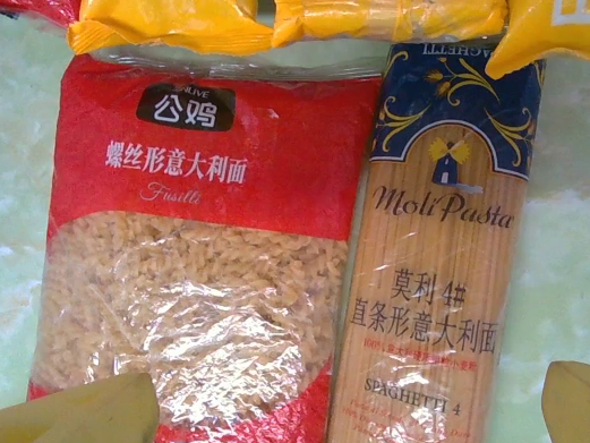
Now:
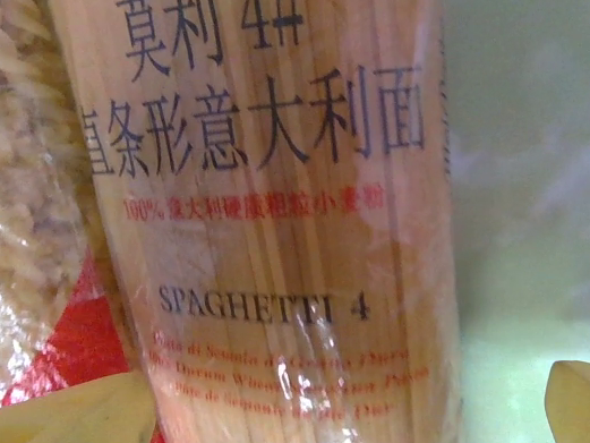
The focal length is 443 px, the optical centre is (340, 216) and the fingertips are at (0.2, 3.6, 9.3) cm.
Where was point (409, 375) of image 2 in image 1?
out of view
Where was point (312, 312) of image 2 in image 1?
[437, 406]
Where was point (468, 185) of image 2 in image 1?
[503, 370]
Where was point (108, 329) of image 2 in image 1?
[326, 390]
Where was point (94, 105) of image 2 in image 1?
[368, 299]
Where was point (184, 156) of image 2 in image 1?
[403, 330]
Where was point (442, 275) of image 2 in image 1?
[488, 406]
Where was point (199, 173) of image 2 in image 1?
[407, 339]
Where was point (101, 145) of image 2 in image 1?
[363, 314]
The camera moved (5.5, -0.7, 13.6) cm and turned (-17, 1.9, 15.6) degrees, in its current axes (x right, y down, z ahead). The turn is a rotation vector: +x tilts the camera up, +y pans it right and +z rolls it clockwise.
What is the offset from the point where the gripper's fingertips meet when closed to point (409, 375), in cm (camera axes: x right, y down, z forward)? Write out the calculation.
Match in image 1: out of view, so can't triangulate
Estimated depth ~ 8.5 cm
Right of the camera = (x - centre x) * depth / focal length = (409 - 340) * 8.5 / 443 = 1.3 cm
Down from the camera = (y - centre y) * depth / focal length = (375 - 216) * 8.5 / 443 = 3.1 cm
From the fingertips = (right, down, depth) - fingertips = (1.3, 3.1, 8.5) - (0.2, 3.6, 9.3) = (1.1, -0.5, -0.8) cm
Between the fingers? yes
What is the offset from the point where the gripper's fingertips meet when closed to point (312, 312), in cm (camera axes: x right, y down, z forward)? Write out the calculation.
Match in image 1: (437, 406)
Lens distortion: small
With the camera's turn undone = (437, 406) rotated by (17, -1.9, -15.6) degrees = (443, 237)
Shift in x = 443 - 312 = 131 px
Pixels from centre = 443 - 340 = 103 px
Depth = (focal length * move right - pixels from centre * move ahead) / shift = (443 * 5.5 - 103 * 13.6) / 131 = (2436.5 - 1400.8) / 131 = 1035.7 / 131 = 7.9 cm
Right of the camera = (x - centre x) * depth / focal length = (312 - 340) * 7.9 / 443 = -0.5 cm
Down from the camera = (y - centre y) * depth / focal length = (312 - 216) * 7.9 / 443 = 1.7 cm
From the fingertips = (right, down, depth) - fingertips = (-0.5, 1.7, 7.9) - (0.2, 3.6, 9.3) = (-0.7, -1.9, -1.4) cm
Between the fingers? no
